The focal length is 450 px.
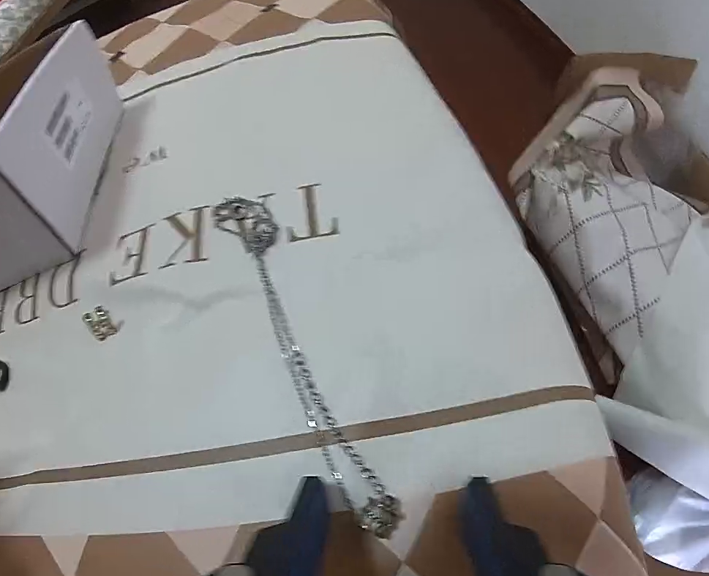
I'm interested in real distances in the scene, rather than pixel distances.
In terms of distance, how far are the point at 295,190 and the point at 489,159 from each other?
70.5 centimetres

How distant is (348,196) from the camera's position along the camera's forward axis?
0.578 ft

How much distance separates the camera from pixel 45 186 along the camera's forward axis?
0.520 feet

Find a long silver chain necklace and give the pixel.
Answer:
(295,353)

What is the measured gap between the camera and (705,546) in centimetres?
32.0

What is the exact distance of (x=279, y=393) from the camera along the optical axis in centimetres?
13.8

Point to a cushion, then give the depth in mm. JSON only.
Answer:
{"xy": [654, 258], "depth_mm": 421}

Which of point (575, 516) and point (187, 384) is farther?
point (187, 384)

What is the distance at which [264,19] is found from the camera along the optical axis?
0.273m

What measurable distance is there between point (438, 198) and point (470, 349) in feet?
0.209

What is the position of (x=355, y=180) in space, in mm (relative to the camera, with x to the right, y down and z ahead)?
(0, -44, 180)

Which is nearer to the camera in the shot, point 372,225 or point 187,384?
point 187,384

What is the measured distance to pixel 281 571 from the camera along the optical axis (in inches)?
2.77

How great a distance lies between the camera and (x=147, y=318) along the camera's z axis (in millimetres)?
159

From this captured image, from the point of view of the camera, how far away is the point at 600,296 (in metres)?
0.436

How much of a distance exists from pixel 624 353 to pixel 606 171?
0.252 m

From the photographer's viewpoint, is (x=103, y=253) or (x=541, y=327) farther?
(x=103, y=253)

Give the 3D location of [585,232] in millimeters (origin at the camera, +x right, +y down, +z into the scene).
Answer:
(249, -70, 448)

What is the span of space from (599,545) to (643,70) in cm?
59.6
